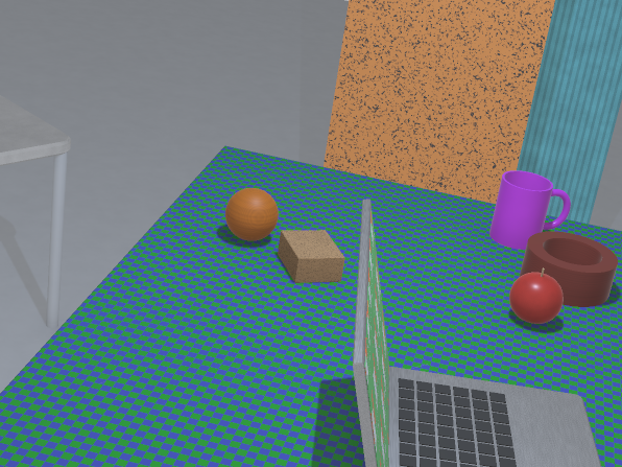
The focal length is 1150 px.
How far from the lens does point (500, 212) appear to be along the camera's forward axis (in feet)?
5.073

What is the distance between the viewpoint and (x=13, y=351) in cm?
254.4

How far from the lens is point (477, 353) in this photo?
1.277 meters

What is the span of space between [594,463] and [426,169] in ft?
4.823

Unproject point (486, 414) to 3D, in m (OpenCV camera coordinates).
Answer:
(0.175, 0.180, 1.144)

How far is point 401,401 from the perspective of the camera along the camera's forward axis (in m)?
1.144

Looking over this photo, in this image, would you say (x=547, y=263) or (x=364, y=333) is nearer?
(x=364, y=333)

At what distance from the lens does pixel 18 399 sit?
1.082 meters

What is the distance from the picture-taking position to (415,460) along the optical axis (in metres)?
1.058

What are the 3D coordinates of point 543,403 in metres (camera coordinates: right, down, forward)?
(0.239, 0.175, 1.178)

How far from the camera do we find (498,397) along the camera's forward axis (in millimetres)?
1175

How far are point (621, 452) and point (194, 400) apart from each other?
1.396 feet

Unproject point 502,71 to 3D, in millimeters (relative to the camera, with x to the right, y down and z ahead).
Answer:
(400, -338, 2397)

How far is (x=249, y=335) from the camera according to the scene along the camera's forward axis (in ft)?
4.085

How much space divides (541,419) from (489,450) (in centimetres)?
9.0

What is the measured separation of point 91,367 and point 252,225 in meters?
0.339

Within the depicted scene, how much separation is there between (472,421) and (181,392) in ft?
0.943

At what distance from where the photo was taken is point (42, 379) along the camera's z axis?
1.117m

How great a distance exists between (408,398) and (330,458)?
0.411 ft
